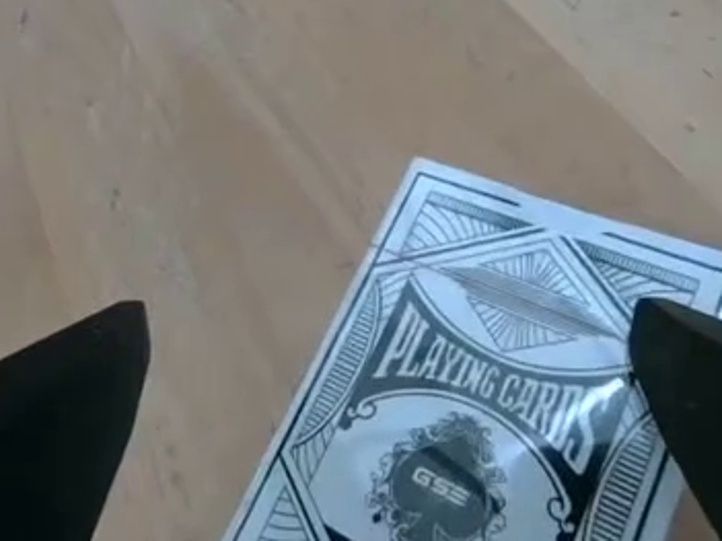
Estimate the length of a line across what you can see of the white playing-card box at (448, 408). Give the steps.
Actual size ≈ 7.2 cm
Opposite edges: (316, 362), (679, 488)
Size in pixels = √((679 − 316)² + (488 − 362)²) = 384 px
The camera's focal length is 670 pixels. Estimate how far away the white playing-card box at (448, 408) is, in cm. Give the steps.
Distance from the camera = focal length × actual size / size in pixels = 670 × 7.2 / 384 = 12.6 cm
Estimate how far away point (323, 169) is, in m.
0.166
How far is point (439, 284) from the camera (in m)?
0.143
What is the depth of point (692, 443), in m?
0.090
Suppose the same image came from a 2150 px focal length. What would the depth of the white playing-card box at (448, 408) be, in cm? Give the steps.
Distance from the camera = focal length × actual size / size in pixels = 2150 × 7.2 / 384 = 40.3 cm
